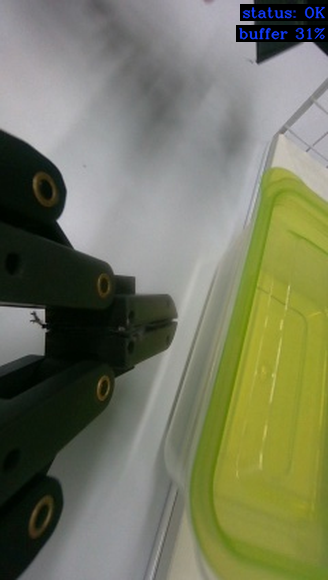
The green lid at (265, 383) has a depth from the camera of 6.3 inches.
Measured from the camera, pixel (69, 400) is 2.4 inches away.
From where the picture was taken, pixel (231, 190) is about 8.5 inches away.
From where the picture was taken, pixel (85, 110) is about 7.2 inches away.
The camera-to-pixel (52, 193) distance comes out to 2.4 inches.
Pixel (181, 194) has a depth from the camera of 7.7 inches.
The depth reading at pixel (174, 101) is 8.7 inches.
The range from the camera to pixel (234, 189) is 8.6 inches.
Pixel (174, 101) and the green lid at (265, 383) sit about 8.1 inches from each other.
